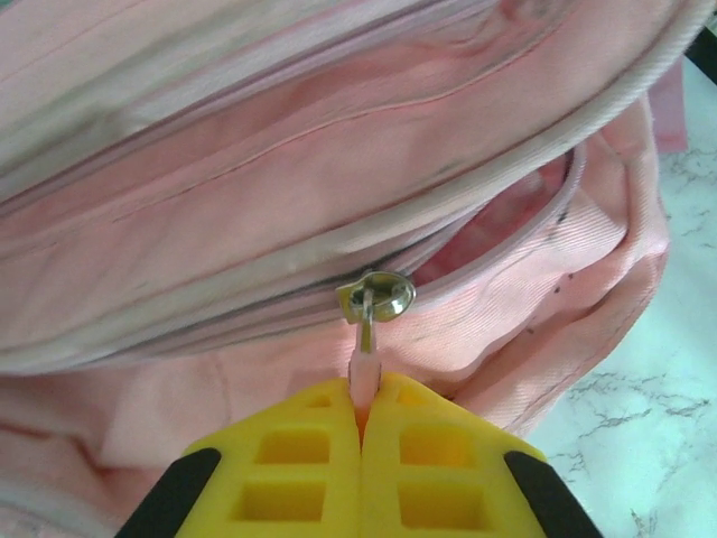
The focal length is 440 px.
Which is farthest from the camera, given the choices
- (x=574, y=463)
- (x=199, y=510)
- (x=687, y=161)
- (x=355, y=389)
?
(x=687, y=161)

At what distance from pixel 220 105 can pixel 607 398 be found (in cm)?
23.8

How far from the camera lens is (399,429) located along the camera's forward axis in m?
0.071

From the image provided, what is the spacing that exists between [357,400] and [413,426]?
1.3 centimetres

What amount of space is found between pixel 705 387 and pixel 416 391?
10.02 inches

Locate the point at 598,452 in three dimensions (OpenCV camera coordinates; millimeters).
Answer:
(127, 97, 228)

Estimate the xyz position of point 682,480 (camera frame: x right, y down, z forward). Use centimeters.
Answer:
(17.5, 11.4, 23.3)

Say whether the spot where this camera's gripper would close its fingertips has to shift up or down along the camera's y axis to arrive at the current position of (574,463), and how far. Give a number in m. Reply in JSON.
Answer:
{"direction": "down", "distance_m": 0.072}

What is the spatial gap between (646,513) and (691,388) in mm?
74

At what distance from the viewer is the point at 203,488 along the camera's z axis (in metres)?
0.056

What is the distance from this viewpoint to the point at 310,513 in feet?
0.192

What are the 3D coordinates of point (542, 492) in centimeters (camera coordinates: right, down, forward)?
(2.3, 2.9, 5.5)

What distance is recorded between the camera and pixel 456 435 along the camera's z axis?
70 millimetres

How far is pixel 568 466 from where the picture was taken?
223 millimetres

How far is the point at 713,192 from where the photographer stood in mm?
279

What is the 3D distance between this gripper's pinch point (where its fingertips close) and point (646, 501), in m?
0.221

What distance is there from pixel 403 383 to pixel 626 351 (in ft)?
0.698

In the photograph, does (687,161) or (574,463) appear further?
(687,161)

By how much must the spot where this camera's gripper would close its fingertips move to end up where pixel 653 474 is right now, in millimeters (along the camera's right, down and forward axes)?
(157, 81, 136)

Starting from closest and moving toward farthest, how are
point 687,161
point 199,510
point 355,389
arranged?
point 199,510 < point 355,389 < point 687,161

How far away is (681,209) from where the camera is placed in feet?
0.891

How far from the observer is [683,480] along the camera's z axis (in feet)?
0.766

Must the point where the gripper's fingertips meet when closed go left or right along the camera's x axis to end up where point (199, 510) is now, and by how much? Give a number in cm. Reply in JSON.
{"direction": "left", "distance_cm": 2.0}

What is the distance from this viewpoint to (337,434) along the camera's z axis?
6.9 centimetres

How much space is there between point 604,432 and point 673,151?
0.184 metres

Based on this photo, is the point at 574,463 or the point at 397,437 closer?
the point at 397,437

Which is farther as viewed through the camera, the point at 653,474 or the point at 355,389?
the point at 653,474
